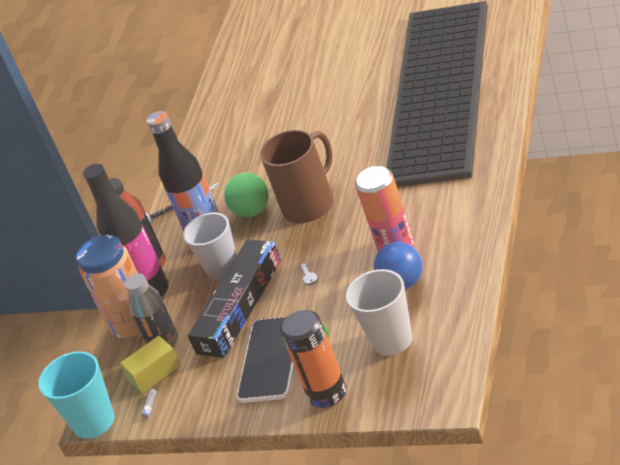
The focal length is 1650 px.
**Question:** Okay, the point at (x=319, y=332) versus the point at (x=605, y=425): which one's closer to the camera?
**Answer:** point at (x=319, y=332)

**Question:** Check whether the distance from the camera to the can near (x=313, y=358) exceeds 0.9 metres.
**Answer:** Yep

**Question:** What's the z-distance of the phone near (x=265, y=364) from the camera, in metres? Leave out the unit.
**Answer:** 2.21

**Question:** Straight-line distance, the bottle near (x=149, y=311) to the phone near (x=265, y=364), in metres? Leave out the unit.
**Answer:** 0.18

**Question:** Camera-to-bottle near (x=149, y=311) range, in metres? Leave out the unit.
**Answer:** 2.26

